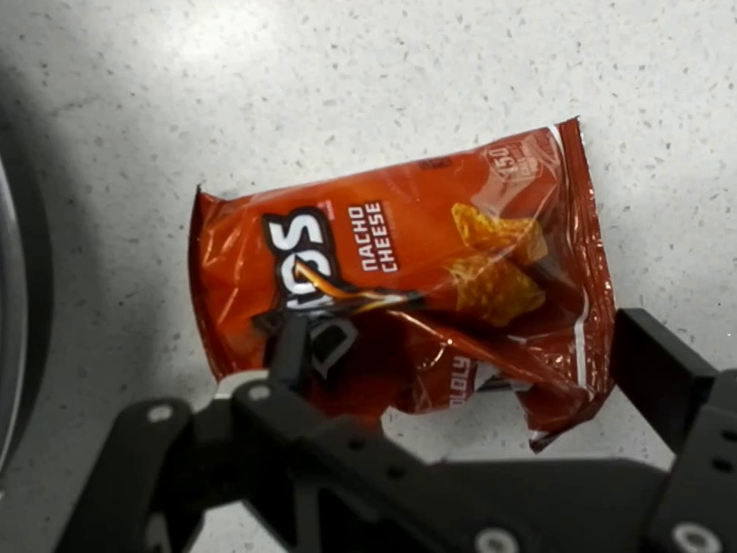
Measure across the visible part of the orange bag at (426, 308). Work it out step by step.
True size ≈ 14.3 cm
Endpoints: (208, 351), (607, 274)
Size in pixels = √((607 - 208)² + (351 - 274)²) = 406 px
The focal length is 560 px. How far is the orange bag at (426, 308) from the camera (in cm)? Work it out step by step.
Distance = focal length × true size / size in pixels = 560 × 14.3 / 406 = 19.7 cm
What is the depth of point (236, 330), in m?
0.17
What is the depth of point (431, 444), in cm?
23.6
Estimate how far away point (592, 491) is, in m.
0.09
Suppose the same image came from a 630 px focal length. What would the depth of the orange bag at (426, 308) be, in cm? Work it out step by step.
Distance = focal length × true size / size in pixels = 630 × 14.3 / 406 = 22.2 cm
